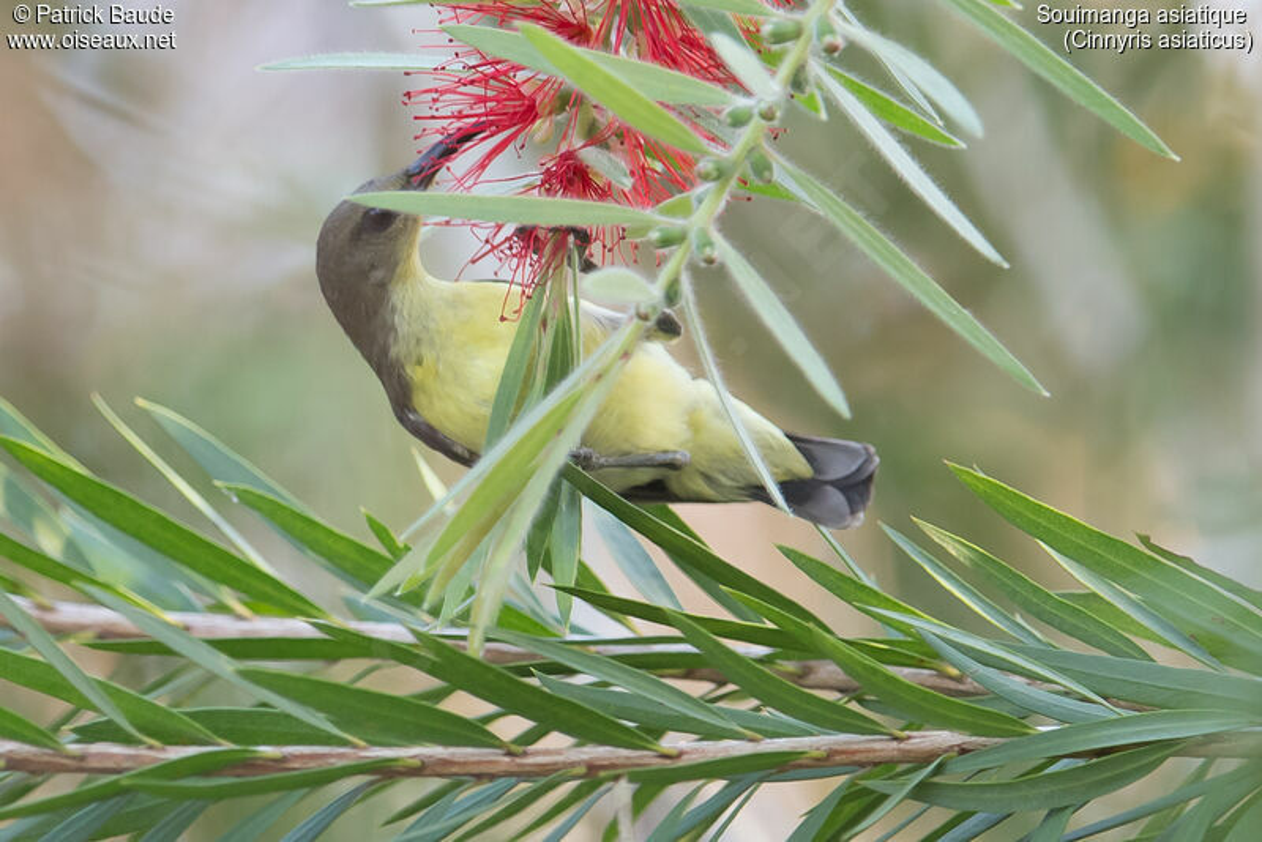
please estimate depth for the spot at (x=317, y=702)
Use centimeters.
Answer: ~26.9 centimeters
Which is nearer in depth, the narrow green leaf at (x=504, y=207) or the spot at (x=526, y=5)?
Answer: The narrow green leaf at (x=504, y=207)
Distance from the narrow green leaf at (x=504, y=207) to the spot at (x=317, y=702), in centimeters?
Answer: ~8.4 centimeters
